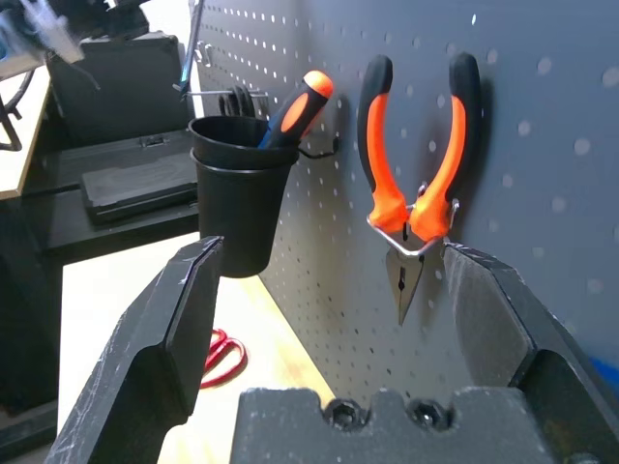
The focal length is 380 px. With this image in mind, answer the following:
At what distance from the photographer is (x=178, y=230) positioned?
101.2cm

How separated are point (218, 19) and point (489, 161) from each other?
437 mm

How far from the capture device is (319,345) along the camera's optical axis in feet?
1.498

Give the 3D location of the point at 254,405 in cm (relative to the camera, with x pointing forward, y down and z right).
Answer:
(6.0, 2.8, -0.8)

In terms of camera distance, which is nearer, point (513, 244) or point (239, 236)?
point (513, 244)

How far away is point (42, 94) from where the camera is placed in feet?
3.619

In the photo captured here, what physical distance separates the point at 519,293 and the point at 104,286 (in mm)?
638

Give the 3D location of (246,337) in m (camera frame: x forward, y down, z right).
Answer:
(0.525, 0.147, -0.078)

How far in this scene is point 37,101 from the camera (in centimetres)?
104.5

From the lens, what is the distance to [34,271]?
2.368 feet

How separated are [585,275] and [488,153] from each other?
67 mm

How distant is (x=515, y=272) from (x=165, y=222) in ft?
3.199

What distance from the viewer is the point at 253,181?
0.898 ft

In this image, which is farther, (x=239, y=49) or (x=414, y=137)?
(x=239, y=49)

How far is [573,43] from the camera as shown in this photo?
0.139m

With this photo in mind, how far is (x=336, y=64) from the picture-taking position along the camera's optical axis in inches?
10.94

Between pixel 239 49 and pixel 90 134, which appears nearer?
pixel 239 49

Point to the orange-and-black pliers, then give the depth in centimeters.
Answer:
[389, 208], 21.2 centimeters
